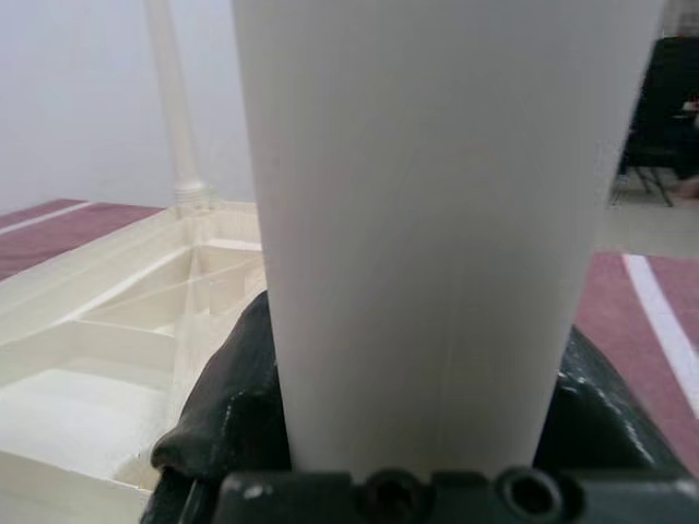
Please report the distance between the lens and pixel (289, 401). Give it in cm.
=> 6.0 centimetres
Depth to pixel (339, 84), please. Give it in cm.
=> 5.3 centimetres
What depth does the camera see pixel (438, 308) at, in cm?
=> 6.3 centimetres
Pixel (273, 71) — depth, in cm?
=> 5.8 centimetres
